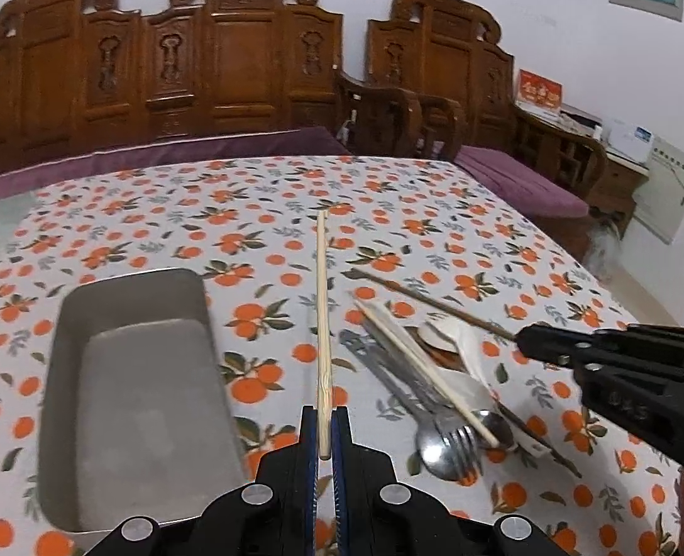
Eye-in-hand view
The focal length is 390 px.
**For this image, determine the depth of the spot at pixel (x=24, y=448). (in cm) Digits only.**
19.0

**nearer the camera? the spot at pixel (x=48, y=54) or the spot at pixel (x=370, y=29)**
spot at pixel (x=48, y=54)

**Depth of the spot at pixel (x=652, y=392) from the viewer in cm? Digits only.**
11.2

